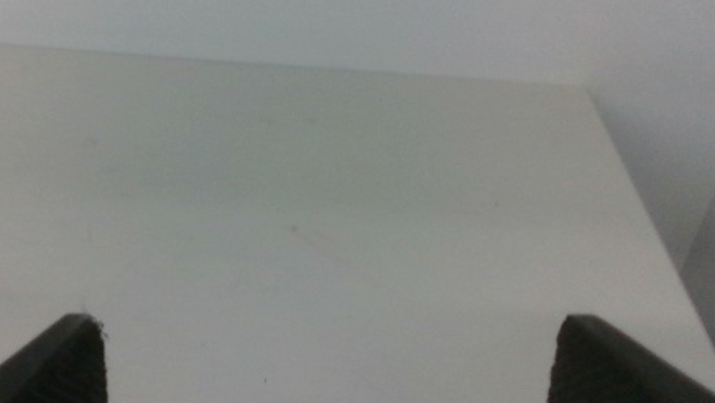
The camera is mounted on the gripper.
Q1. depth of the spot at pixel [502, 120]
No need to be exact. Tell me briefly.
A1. Along the camera's viewing axis, the spot at pixel [502, 120] is 60 centimetres out.

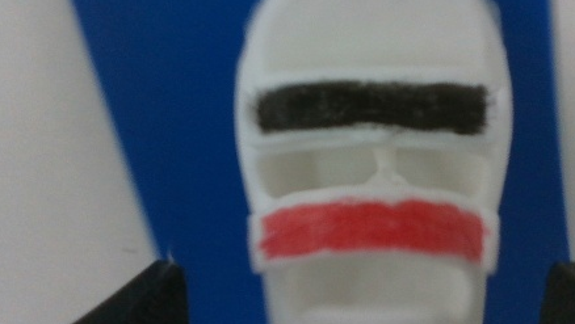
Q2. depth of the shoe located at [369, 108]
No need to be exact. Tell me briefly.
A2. Along the camera's viewing axis, the shoe located at [369, 108] is 11 centimetres out.

